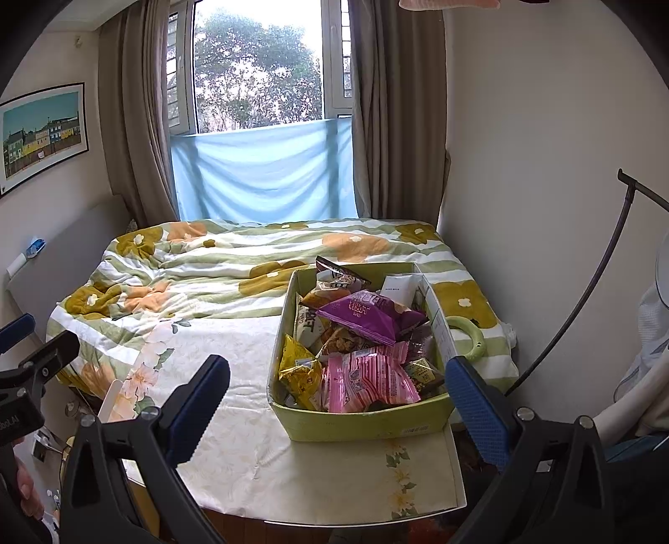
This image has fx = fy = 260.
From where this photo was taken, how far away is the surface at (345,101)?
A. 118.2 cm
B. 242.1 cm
A
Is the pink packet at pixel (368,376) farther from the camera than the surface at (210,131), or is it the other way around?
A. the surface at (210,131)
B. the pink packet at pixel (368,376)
A
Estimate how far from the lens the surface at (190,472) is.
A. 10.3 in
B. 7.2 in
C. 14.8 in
A
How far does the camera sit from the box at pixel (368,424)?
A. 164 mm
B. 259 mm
B
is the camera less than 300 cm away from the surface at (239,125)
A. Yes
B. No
A
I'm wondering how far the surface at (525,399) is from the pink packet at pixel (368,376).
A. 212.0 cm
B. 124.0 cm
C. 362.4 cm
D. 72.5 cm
D
